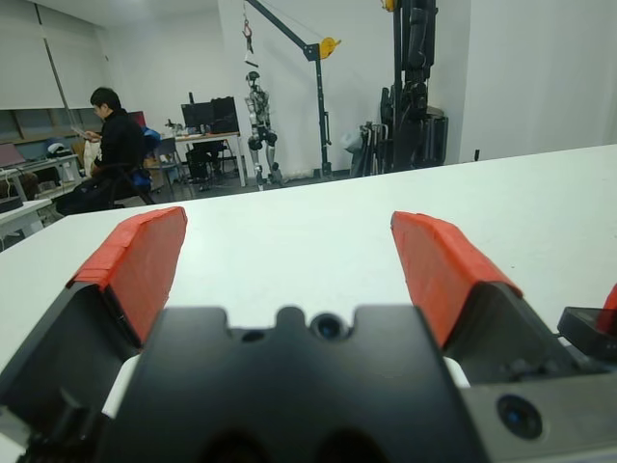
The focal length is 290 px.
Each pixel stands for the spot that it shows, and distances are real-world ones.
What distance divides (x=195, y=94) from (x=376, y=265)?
445.1 centimetres

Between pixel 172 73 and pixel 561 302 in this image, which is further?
pixel 172 73

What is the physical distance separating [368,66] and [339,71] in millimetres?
309

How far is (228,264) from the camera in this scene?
341mm

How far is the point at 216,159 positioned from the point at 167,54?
70.21 inches

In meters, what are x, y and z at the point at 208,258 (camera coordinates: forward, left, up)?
(0.360, 0.101, -0.020)

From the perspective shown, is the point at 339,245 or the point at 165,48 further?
the point at 165,48

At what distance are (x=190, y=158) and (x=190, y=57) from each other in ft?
5.08

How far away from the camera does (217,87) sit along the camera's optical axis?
391.8 cm

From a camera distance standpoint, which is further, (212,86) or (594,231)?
(212,86)

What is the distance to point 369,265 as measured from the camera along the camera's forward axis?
1.021ft

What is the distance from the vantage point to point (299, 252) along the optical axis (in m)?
0.35

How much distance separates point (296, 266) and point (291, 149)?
325.1cm

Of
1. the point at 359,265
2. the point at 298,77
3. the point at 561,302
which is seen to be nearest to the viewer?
the point at 561,302

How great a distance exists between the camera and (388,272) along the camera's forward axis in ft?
0.97

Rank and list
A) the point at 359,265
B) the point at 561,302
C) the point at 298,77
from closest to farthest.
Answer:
the point at 561,302 < the point at 359,265 < the point at 298,77

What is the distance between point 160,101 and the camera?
4.10 metres

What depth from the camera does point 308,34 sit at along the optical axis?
3052mm

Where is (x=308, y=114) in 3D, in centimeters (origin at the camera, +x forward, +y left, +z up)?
(322.6, -20.0, 142.8)

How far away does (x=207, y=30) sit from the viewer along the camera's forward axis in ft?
12.03

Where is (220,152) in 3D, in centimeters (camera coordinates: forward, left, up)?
(338.9, 81.5, 105.0)

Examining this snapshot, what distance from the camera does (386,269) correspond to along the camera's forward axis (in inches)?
11.79

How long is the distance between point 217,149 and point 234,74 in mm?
810
